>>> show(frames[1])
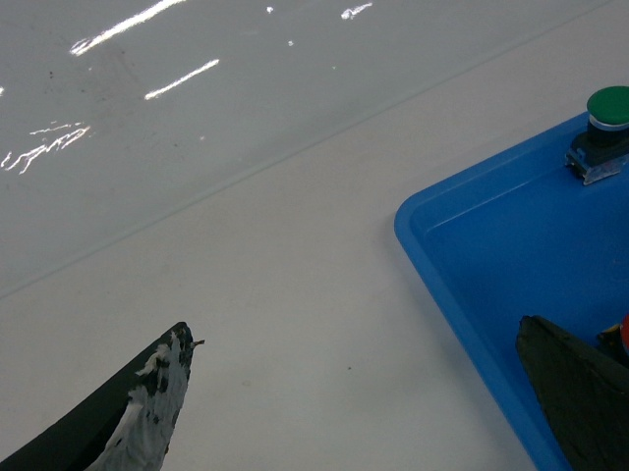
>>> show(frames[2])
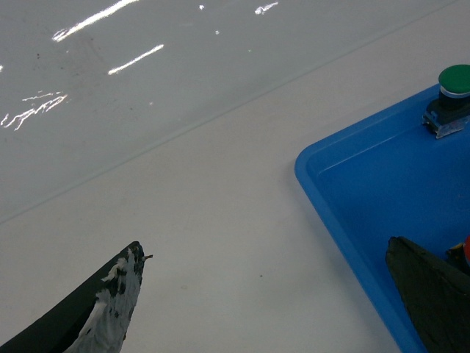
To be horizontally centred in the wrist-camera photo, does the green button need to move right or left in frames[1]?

left

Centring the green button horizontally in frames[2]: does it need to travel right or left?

left

